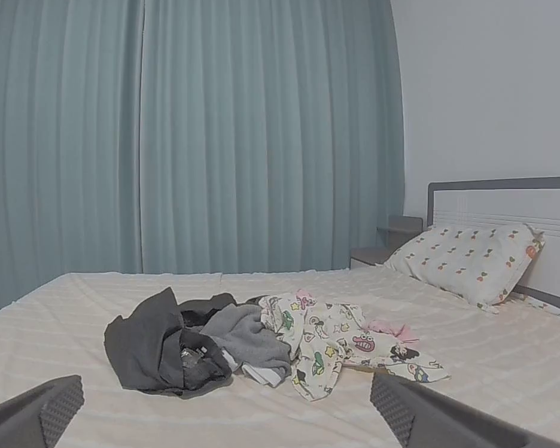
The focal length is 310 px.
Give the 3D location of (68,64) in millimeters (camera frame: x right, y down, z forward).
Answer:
(-1246, -992, 1475)

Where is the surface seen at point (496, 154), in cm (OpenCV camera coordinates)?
(99.4, -30.8, 127.4)

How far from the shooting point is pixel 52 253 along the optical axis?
154.2 cm

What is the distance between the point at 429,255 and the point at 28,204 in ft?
7.21

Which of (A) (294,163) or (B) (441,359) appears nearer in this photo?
(B) (441,359)

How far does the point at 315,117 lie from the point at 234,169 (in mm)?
591

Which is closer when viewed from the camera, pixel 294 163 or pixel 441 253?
pixel 441 253

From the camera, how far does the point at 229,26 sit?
5.550ft

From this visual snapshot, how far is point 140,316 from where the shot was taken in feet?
2.01

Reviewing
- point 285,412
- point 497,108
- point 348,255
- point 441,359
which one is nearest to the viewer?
point 285,412

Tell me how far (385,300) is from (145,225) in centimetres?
132.2

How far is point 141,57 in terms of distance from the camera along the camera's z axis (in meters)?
1.59

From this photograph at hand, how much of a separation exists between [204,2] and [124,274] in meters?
1.69

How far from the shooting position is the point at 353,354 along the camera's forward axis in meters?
0.68

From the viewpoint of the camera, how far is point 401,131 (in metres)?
1.98

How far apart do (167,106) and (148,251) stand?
85.9cm

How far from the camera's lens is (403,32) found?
183.3 cm

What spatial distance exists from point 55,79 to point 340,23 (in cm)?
185.5

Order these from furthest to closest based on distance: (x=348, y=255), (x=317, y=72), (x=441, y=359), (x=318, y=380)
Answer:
(x=348, y=255)
(x=317, y=72)
(x=441, y=359)
(x=318, y=380)

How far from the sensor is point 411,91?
1853 mm

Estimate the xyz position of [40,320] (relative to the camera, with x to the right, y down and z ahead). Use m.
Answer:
(-0.707, 0.297, 0.731)

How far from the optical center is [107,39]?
1520 mm
